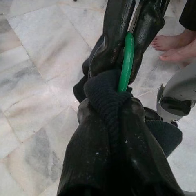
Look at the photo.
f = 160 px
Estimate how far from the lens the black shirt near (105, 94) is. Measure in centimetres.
7.4cm.
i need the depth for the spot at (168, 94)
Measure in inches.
16.1in.
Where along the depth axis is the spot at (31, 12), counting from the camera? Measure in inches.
38.5in.
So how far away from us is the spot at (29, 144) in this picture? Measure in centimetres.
76.4cm.
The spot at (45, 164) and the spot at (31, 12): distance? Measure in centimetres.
86.7cm.
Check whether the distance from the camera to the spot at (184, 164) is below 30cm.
No.
